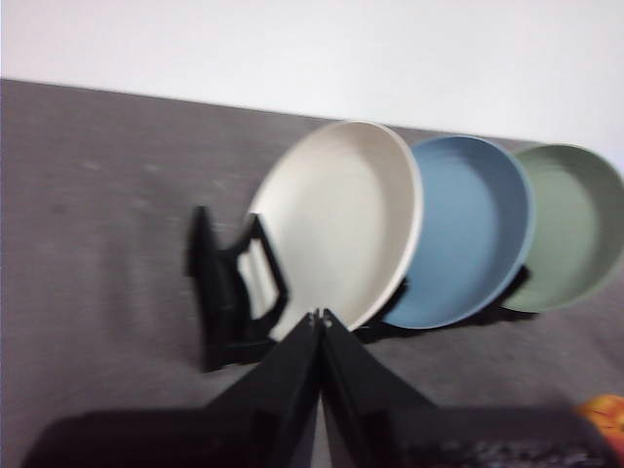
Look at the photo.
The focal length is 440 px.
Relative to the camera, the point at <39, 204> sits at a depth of 44 cm.
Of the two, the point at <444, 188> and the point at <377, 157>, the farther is the point at <444, 188>.
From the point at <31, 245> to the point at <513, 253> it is 43 cm.
